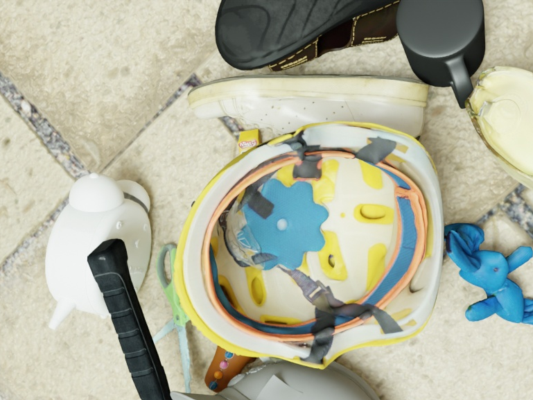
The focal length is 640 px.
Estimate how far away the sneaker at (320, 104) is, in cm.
65.1
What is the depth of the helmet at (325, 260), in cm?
57.7
